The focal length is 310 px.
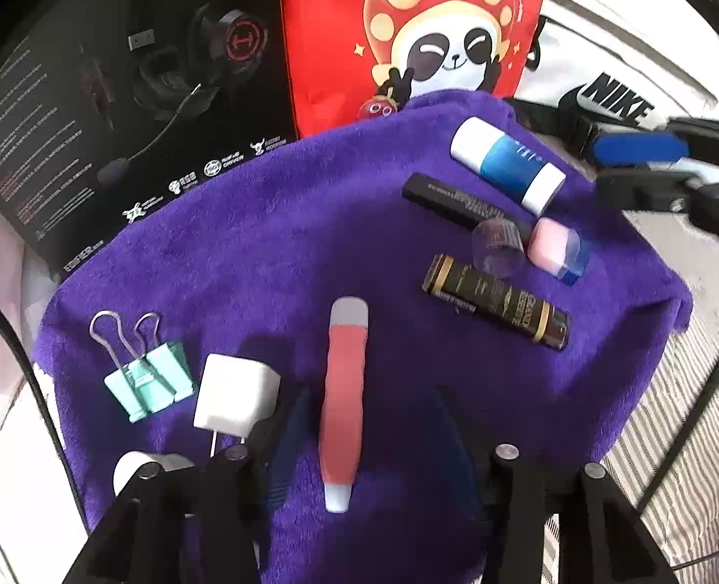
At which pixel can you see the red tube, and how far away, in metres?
(346, 403), 0.112 metres

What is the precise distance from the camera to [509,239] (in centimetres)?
13.7

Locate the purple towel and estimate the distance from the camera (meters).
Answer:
[255,247], 0.160 meters

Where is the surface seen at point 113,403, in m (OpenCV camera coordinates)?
(-0.122, 0.051, 0.109)

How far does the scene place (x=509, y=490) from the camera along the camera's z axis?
0.057 meters

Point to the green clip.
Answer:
(147, 375)

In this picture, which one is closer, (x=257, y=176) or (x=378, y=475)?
(x=378, y=475)

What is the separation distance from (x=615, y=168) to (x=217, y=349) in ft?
0.644

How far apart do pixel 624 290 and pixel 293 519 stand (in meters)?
0.229

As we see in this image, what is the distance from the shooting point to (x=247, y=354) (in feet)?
0.434

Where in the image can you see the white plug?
(236, 399)

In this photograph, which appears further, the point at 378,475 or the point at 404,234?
the point at 404,234

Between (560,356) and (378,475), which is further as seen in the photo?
(560,356)

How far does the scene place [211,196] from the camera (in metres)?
0.146

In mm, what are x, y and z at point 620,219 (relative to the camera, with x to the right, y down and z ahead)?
(168, -51, 144)

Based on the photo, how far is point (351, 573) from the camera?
0.085 meters

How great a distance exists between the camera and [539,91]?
23.3 cm

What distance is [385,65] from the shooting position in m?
0.162

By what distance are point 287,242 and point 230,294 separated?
1.61 inches

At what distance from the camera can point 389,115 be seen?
0.176 meters

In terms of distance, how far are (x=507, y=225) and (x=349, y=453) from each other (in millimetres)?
128
